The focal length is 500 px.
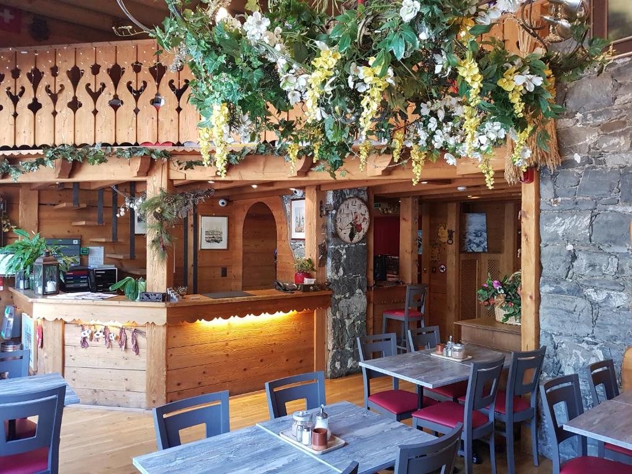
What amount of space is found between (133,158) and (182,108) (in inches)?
29.6

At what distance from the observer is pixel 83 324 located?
508 centimetres

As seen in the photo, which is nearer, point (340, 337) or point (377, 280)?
point (340, 337)

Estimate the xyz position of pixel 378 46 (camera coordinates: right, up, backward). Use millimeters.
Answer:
(178, 540, -1412)

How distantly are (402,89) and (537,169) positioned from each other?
2587 millimetres

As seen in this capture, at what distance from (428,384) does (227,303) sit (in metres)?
2.61

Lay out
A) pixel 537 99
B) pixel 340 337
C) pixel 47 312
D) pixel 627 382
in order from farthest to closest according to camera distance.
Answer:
pixel 340 337 → pixel 47 312 → pixel 627 382 → pixel 537 99

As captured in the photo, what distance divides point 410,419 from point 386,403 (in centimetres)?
112

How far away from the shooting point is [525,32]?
141 inches

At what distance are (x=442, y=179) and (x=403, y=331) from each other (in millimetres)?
2515

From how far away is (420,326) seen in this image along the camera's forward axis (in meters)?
7.61

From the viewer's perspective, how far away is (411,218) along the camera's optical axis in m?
7.74

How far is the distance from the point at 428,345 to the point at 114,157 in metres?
3.67

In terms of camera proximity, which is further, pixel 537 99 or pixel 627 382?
pixel 627 382

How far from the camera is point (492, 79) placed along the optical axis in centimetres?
174

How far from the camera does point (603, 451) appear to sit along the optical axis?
300 centimetres

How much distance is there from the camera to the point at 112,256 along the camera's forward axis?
297 inches

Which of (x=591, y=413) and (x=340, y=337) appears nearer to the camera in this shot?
(x=591, y=413)

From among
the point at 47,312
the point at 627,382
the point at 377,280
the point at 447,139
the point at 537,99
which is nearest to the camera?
the point at 537,99

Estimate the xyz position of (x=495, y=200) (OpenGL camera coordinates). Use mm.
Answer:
(2953, 605, -8203)

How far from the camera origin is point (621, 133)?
11.5 ft

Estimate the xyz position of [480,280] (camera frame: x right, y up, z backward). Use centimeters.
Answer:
(283, -75, -857)

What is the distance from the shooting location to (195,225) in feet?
19.4
